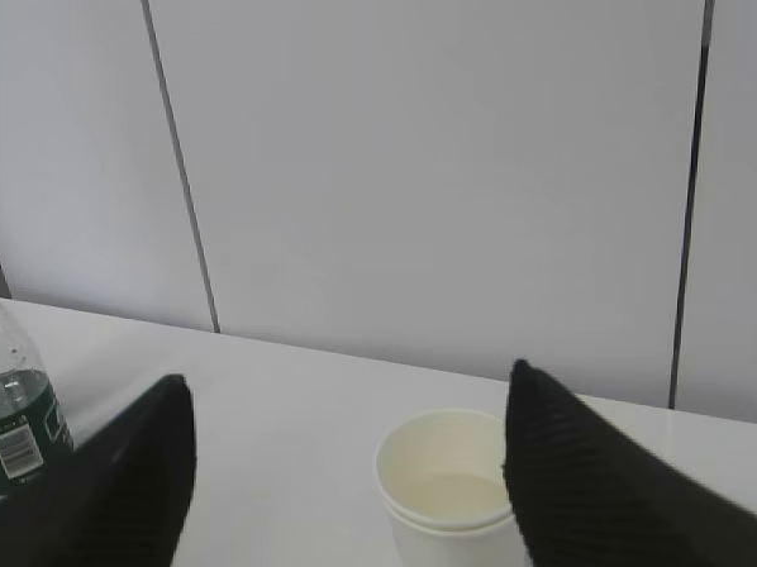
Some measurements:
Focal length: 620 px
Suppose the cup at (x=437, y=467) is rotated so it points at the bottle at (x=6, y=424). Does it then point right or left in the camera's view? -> left
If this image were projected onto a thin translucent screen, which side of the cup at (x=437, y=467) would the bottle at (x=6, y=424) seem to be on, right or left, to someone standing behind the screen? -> right
